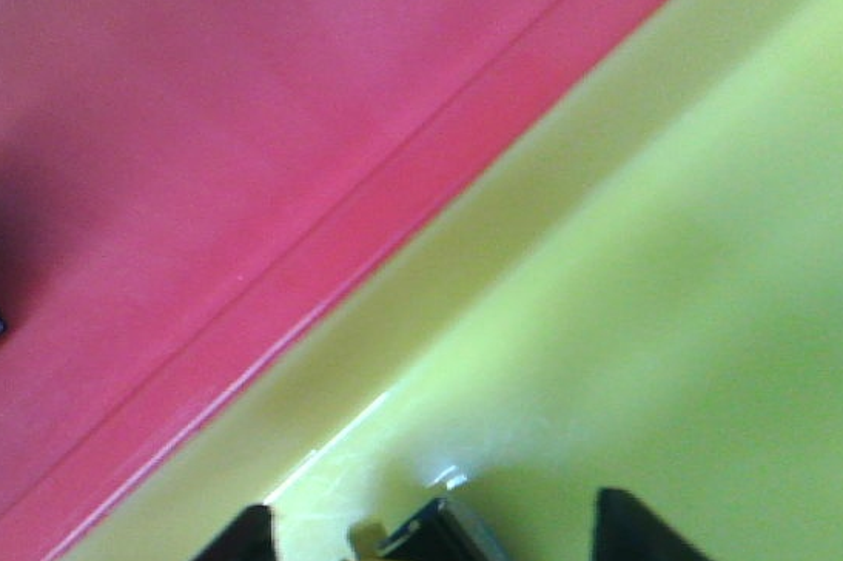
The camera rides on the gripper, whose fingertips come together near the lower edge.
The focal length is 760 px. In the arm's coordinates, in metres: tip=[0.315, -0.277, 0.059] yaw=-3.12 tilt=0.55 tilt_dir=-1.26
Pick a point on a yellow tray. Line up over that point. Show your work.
Yellow tray: pixel (669, 305)
Going straight down, the gripper lands at: (449, 557)
Error right in the picture: about 0.040 m
Error up in the picture: about 0.045 m
Picture right, in the arm's axes = (cos(yaw), sin(yaw)) = (cos(-3.12), sin(-3.12)) = (-1.000, -0.022)
Picture up, in the arm's axes = (-sin(yaw), cos(yaw)) = (0.022, -1.000)
Move = error right * picture right + error up * picture up = 0.040 * (-1.000, -0.022) + 0.045 * (0.022, -1.000) = (-0.039, -0.046) m
Target = tip + move = (0.315, -0.277) + (-0.039, -0.046) = (0.276, -0.323) m
Length of the move = sqrt((-0.039)^2 + (-0.046)^2) = 0.060 m
Lined up already (within 0.02 m)? 0.060 >= 0.02, so no
